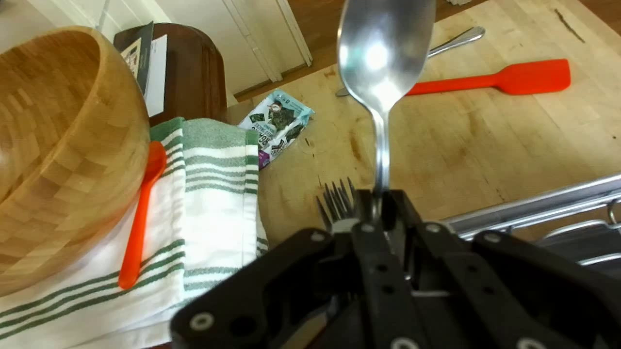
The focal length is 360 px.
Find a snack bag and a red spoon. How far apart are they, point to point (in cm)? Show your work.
Snack bag: pixel (279, 123), depth: about 55.7 cm
Red spoon: pixel (138, 237), depth: about 34.6 cm
Gap across the image: about 18.4 cm
Depth gap = 55.7 - 34.6 = 21.1 cm
Distance = sqrt(gap across the image^2 + depth gap^2) = sqrt(18.4^2 + 21.1^2) = 28.0 cm
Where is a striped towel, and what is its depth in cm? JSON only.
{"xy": [218, 208], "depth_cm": 35.7}
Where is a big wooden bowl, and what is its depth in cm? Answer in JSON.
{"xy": [92, 194], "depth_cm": 26.8}
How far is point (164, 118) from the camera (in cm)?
45.9
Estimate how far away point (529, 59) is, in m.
0.51
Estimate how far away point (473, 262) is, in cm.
10.0
